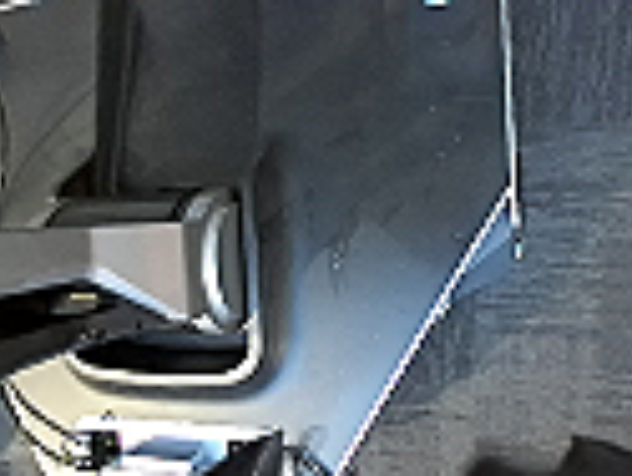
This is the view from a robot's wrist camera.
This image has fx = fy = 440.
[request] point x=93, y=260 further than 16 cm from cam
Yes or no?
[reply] Yes
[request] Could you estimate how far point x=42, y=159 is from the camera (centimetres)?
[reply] 52.2 cm
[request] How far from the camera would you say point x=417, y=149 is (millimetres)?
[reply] 399 mm
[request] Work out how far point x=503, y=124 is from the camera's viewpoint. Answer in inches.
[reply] 14.9 in
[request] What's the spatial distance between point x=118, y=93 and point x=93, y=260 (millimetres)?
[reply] 321 mm
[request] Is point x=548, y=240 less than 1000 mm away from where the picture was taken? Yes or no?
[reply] Yes
